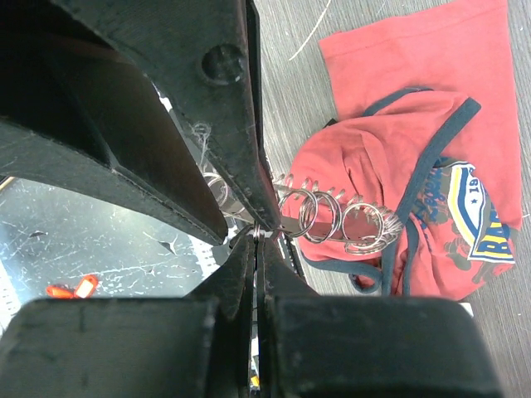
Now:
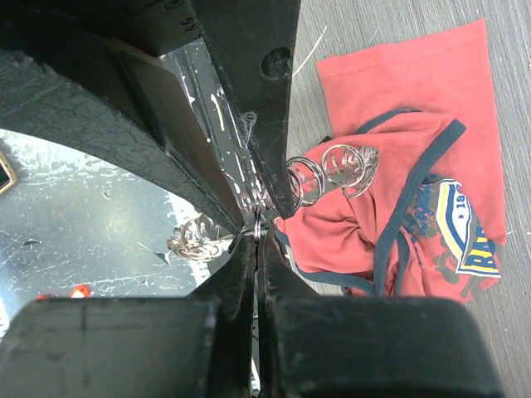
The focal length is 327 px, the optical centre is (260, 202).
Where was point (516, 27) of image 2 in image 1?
out of view
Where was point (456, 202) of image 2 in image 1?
[469, 186]
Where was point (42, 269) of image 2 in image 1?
[50, 259]
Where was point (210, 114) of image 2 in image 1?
hidden
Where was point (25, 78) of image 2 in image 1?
out of view
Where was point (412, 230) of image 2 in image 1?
[422, 217]
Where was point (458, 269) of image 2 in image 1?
[470, 255]
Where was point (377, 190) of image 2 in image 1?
[384, 175]
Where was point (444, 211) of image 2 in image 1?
[456, 195]
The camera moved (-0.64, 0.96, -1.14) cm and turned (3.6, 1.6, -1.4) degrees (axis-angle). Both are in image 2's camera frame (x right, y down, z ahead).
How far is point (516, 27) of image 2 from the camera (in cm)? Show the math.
Same point in image 1: out of view, so can't triangulate
Estimated depth ≈ 36.5 cm
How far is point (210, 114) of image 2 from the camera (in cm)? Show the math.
Same point in image 1: hidden, so can't triangulate
Estimated depth ≈ 43.1 cm
